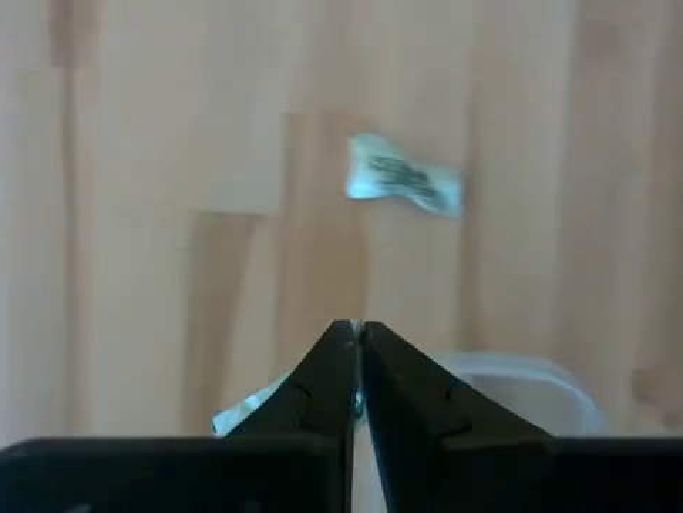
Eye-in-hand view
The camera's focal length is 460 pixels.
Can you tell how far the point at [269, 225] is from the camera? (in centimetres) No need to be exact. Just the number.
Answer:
22
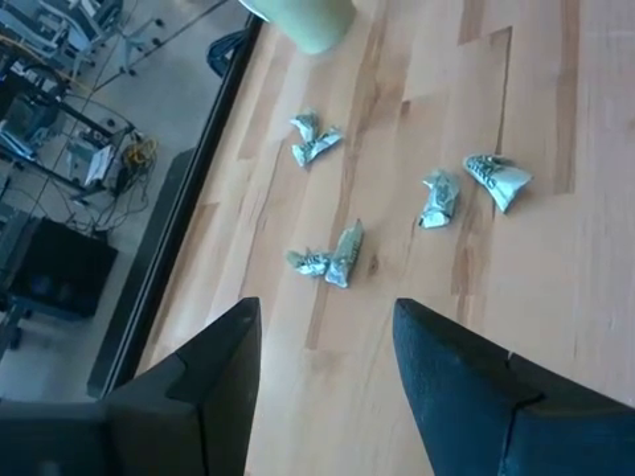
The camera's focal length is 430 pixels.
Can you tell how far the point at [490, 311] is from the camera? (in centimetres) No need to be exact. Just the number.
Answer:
26
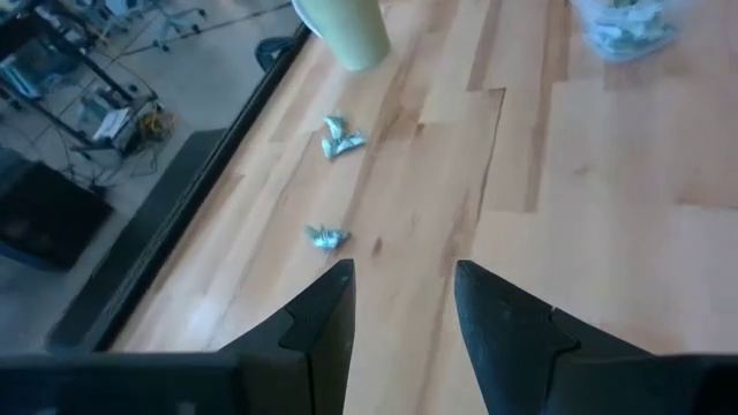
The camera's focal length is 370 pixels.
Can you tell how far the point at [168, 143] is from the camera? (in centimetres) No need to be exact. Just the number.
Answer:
263
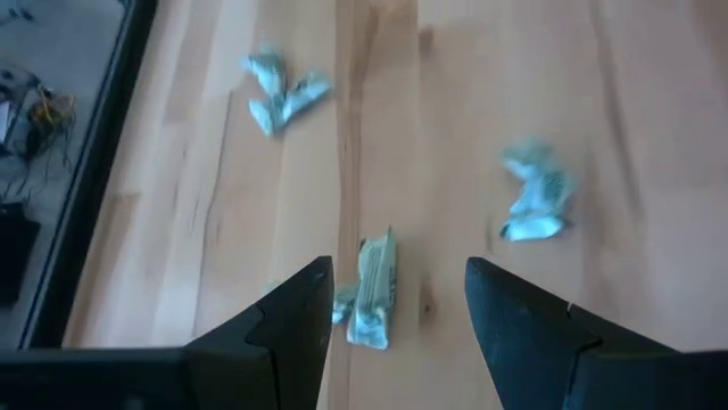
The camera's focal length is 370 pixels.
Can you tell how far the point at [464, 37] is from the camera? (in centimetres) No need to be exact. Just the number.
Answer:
20
